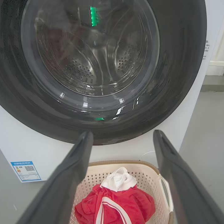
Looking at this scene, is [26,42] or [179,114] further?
[179,114]

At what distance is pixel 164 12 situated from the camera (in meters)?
0.297

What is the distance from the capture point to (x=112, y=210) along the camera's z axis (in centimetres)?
41.5

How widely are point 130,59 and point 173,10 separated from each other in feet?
0.463

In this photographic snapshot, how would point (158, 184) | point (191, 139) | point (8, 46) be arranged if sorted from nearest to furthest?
point (8, 46) → point (158, 184) → point (191, 139)

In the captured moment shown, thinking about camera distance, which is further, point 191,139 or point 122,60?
point 191,139

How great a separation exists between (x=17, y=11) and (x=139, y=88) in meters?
0.308

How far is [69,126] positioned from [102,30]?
0.823 feet

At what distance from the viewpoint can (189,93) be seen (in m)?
0.424

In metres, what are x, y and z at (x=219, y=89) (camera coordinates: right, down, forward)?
(1.026, -0.215, 1.336)

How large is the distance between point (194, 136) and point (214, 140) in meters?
0.112

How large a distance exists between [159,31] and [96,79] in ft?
0.652

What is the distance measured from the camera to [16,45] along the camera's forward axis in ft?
1.102

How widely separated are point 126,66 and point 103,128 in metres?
0.181

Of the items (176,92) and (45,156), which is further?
(45,156)

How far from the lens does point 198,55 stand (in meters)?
0.326

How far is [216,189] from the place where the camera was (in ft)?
1.779

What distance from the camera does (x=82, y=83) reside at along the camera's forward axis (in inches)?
17.09

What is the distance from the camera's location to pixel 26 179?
569mm

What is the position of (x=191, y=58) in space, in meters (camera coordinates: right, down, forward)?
(0.184, -0.124, 0.332)

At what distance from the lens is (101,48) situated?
38.5 cm

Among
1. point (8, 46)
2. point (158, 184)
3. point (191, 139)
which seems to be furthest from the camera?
point (191, 139)

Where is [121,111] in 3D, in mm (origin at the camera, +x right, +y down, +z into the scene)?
(28, -1, 423)
